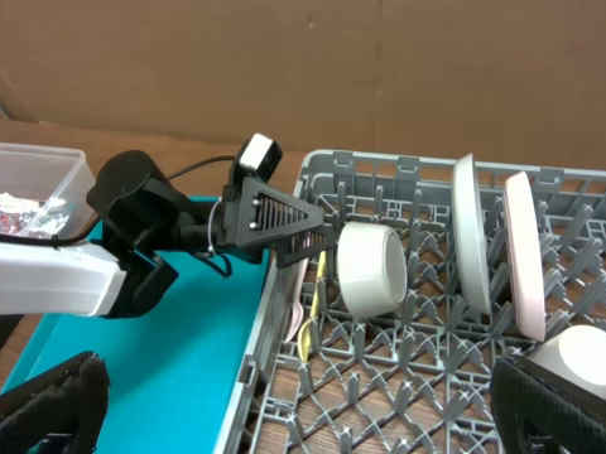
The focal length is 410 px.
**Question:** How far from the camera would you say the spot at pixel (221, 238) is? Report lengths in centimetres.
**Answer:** 38.4 cm.

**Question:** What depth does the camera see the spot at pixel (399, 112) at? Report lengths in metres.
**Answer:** 0.657 m.

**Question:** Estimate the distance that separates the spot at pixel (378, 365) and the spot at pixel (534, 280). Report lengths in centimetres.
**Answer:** 21.0 cm.

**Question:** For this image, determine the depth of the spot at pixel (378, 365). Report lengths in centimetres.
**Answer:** 49.8 cm.

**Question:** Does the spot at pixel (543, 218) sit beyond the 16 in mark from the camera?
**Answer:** Yes.

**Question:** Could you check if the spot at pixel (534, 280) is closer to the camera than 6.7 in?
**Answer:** No.

